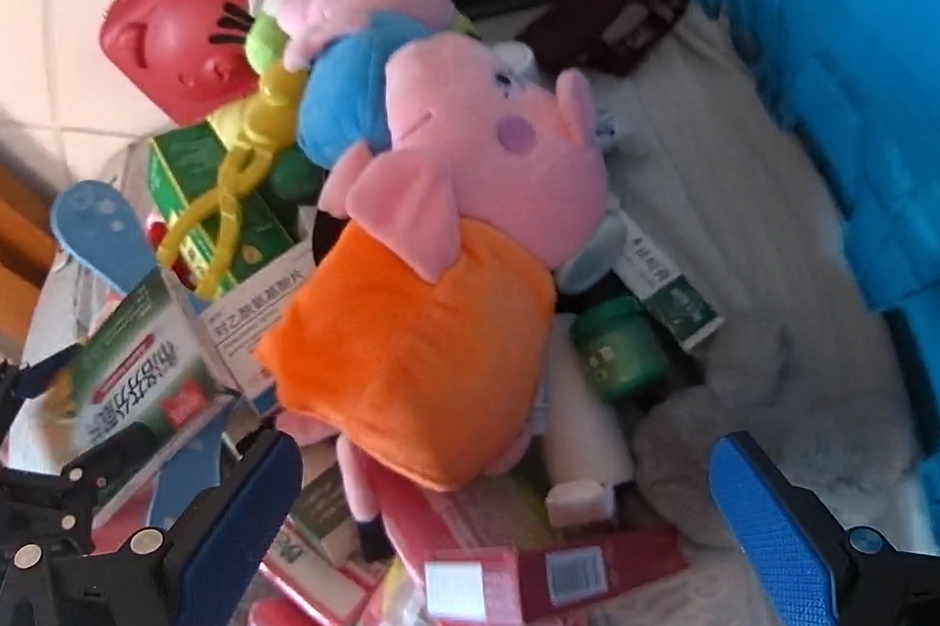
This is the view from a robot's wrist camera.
**Question:** If this photo were converted to a disparity image with closer points shown lighter, which would be darker, the green jar or the maroon pouch?
**Answer:** the maroon pouch

**Question:** Reading the photo as a north-up map, which of the green jar or the maroon pouch would you reach first when walking in from its southern edge?
**Answer:** the green jar

